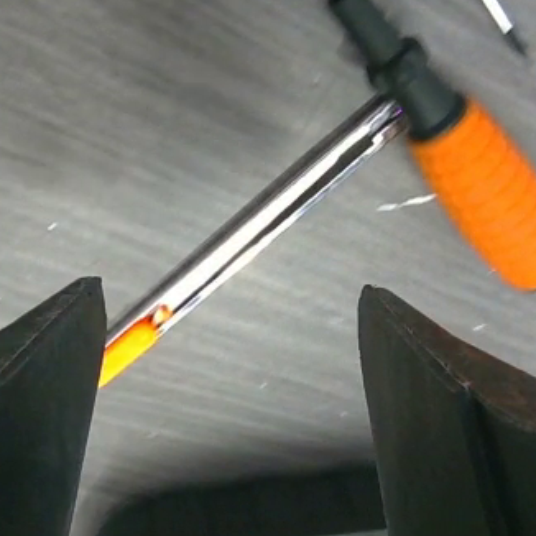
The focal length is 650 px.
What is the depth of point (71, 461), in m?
0.120
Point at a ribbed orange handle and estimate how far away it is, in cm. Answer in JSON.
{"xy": [489, 186], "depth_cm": 16.9}
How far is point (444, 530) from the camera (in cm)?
8.8
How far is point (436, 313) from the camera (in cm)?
21.7
